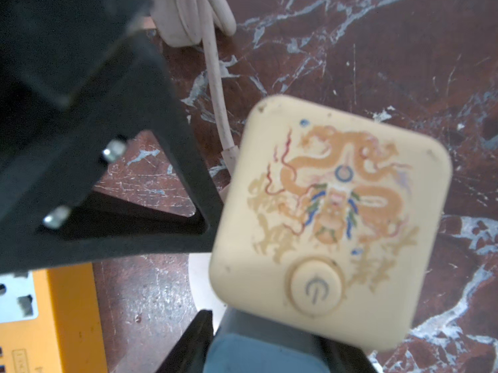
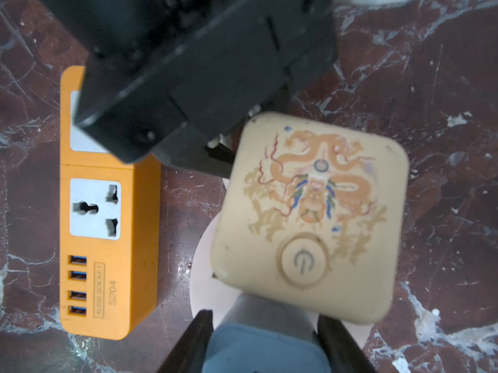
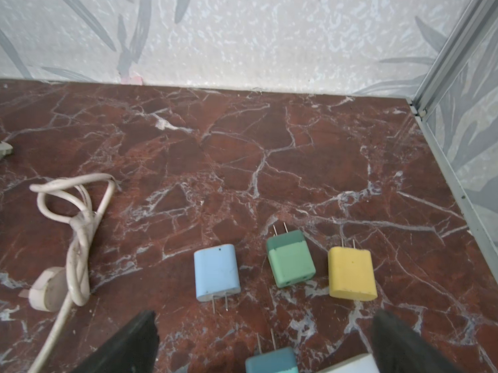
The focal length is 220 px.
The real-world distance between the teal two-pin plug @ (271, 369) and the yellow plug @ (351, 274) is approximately 4.2 in.
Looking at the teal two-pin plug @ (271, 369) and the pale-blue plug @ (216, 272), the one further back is the pale-blue plug.
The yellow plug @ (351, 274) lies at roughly 8.4 in from the camera.
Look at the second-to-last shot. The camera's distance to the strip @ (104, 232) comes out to 5.8 in.
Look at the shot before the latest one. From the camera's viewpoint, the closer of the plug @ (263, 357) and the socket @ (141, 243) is the plug.
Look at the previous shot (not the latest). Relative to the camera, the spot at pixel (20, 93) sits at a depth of 7.4 in.
